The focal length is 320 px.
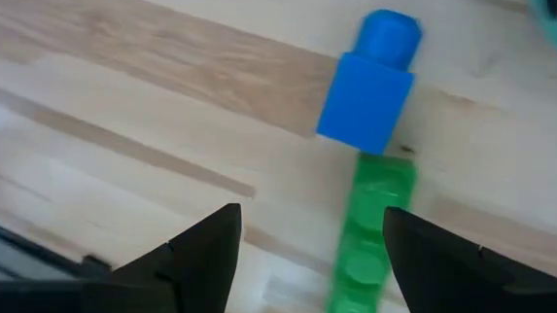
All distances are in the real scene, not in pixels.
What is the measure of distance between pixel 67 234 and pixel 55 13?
0.595 feet

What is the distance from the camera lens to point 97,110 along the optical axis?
22.2 cm

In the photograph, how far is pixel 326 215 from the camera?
0.20m

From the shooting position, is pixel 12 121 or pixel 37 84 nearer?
pixel 37 84

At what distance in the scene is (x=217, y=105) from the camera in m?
0.19

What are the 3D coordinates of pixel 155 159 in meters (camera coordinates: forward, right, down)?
(0.221, -0.086, 0.002)

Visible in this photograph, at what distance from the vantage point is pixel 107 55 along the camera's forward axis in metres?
0.21

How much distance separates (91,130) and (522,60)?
0.26m

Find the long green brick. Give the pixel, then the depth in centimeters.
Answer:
[366, 250], 15.4 centimeters

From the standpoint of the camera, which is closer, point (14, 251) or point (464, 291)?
point (464, 291)

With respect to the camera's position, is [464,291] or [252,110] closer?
[464,291]

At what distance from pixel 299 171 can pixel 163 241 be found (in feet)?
0.42

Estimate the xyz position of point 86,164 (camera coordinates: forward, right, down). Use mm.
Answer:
(243, -148, 6)

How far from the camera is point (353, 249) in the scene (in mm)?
157

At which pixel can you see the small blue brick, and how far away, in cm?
[366,92], 13.6 cm

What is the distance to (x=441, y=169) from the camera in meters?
0.17

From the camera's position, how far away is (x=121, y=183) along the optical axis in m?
0.24

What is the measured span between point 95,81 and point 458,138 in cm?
22.6

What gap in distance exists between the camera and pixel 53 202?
268 millimetres
